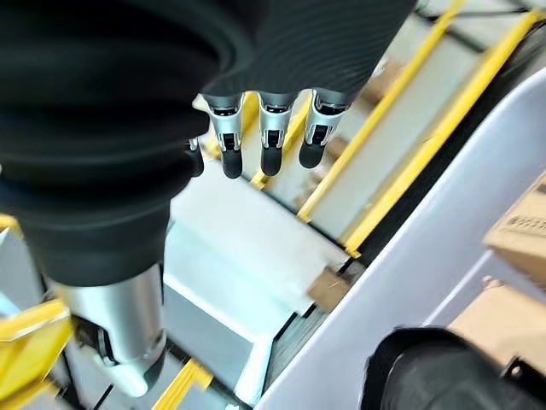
How far is the spot at pixel (282, 25) from me, looking through this camera? Answer in a sentence.
Answer: The distance from the camera to the spot at pixel (282, 25) is 60 mm.
How far is the spot at pixel (415, 377) from me, looking through this camera? Answer in a sentence.
Answer: The distance from the camera to the spot at pixel (415, 377) is 213 mm.
How far is the spot at pixel (128, 301) from me, looking through this camera? Answer in a sentence.
Answer: The distance from the camera to the spot at pixel (128, 301) is 75 mm.
How far is the spot at pixel (139, 388) from me, looking through this camera? Answer in a sentence.
Answer: The distance from the camera to the spot at pixel (139, 388) is 89 mm.
How far is the spot at pixel (142, 342) from me, looking through this camera? Answer in a sentence.
Answer: The distance from the camera to the spot at pixel (142, 342) is 84 mm.
